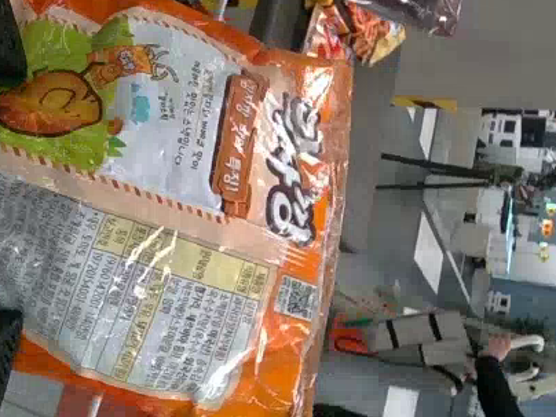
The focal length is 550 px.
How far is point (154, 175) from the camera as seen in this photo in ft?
0.52

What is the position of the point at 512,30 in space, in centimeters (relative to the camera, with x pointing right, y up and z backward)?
(74.1, 56.6, -176.5)

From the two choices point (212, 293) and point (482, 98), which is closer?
point (212, 293)

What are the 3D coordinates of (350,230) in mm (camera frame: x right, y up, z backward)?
(178, -54, -1381)

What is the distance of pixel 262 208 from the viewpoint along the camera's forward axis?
0.17 meters

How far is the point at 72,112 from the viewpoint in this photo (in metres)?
0.15

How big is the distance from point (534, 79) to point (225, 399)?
2088mm

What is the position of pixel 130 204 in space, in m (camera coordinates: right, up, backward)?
(-0.043, 0.001, -0.154)

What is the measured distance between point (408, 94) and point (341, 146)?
2.12 m

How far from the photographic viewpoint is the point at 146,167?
0.513ft

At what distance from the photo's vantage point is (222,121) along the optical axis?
168 millimetres

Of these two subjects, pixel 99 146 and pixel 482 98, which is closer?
pixel 99 146

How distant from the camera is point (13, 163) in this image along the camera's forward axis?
5.75 inches

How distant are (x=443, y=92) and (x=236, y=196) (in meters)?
2.14

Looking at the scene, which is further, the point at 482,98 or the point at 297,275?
the point at 482,98

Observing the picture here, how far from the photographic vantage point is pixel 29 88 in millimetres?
153

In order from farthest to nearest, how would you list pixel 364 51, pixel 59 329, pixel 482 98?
1. pixel 482 98
2. pixel 364 51
3. pixel 59 329

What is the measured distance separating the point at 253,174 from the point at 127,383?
0.249ft

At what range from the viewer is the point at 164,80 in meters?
0.16

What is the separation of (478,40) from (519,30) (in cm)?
12.9

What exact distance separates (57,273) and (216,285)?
1.86 inches

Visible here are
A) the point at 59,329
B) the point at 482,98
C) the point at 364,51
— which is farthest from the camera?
the point at 482,98

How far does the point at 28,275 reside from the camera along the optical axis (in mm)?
149
